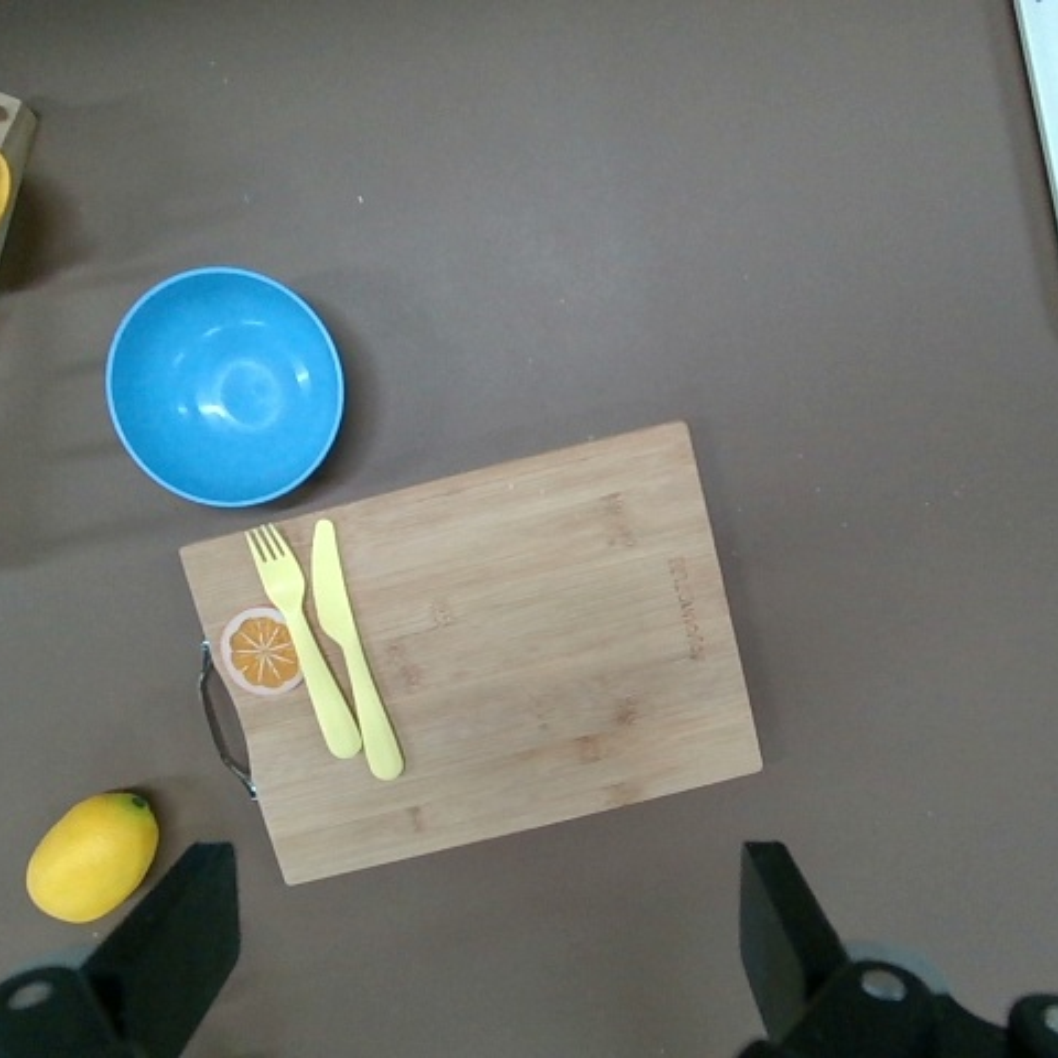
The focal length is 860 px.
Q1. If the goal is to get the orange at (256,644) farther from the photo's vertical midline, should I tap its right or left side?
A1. Right.

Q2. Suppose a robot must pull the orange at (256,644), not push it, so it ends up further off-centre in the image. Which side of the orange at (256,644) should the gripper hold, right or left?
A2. Left.

